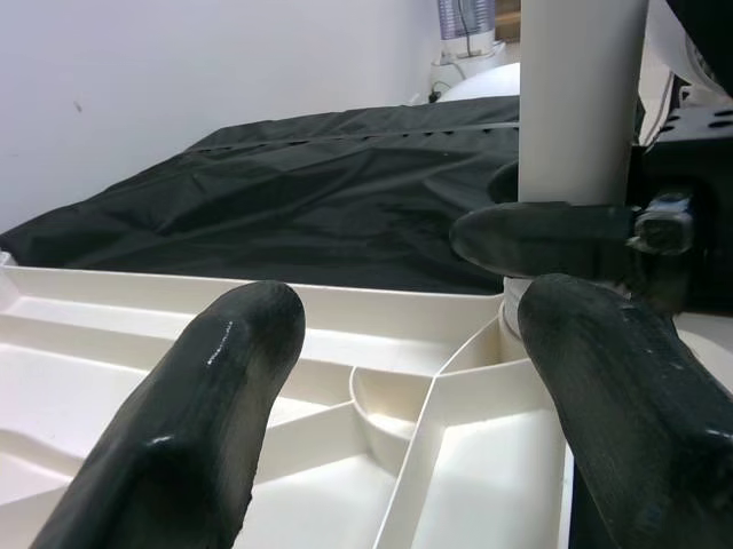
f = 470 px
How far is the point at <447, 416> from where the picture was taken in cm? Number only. 18.0
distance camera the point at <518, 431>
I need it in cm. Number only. 17.8
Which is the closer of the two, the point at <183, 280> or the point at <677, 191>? point at <677, 191>
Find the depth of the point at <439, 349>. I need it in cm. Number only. 21.5
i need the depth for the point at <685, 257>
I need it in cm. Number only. 12.1
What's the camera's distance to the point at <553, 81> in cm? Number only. 13.2
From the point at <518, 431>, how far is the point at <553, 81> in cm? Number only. 12.4
